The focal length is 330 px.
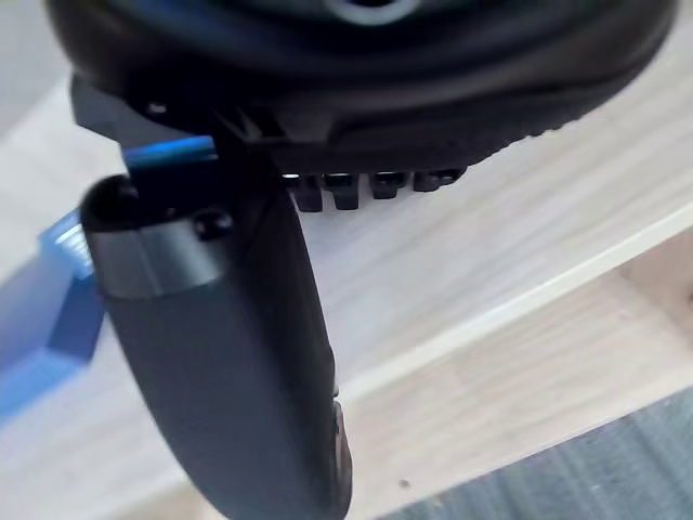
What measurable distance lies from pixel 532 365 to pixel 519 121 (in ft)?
1.614

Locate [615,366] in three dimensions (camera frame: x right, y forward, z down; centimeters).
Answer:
(34.0, 42.1, 13.2)

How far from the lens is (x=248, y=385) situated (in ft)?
0.206

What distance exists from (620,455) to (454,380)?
8.83 inches

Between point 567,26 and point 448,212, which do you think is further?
point 448,212

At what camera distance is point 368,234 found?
0.572 feet

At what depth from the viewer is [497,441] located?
0.444 metres

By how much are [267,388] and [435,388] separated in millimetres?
498

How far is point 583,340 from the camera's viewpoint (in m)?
0.451

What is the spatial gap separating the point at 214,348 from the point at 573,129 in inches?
7.13

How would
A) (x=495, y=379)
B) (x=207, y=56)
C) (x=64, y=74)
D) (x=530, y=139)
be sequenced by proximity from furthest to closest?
(x=495, y=379) → (x=64, y=74) → (x=530, y=139) → (x=207, y=56)

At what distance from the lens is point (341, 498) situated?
86 mm

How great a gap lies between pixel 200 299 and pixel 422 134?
0.053 meters

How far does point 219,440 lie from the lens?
0.214ft

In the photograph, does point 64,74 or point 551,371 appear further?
point 551,371

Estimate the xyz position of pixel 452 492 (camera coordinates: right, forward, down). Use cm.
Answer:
(14.7, 48.5, 33.9)

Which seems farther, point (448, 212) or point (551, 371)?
point (551, 371)

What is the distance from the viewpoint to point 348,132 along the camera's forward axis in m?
0.064

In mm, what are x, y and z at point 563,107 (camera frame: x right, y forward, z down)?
(39, 61, -29)

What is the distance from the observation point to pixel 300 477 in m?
0.072

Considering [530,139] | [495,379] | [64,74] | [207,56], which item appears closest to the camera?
[207,56]

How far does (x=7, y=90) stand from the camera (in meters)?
0.290

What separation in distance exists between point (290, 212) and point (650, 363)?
1.737 feet
